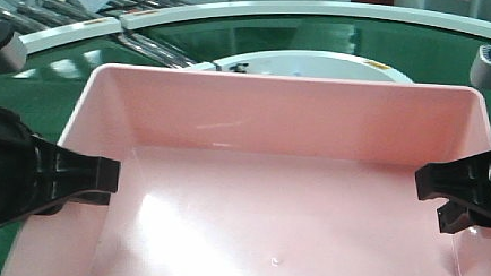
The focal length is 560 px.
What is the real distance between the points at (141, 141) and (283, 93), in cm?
14.9
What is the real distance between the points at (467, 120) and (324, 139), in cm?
12.9
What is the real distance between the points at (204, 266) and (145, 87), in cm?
15.7
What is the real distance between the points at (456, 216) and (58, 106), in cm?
109.4
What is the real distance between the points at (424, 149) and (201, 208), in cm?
21.0
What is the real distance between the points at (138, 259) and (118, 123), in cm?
12.1
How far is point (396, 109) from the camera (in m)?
0.482
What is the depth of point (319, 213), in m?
0.493
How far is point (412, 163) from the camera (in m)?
0.528
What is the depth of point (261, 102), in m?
0.480
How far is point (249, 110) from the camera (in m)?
0.488
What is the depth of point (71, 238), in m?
0.412
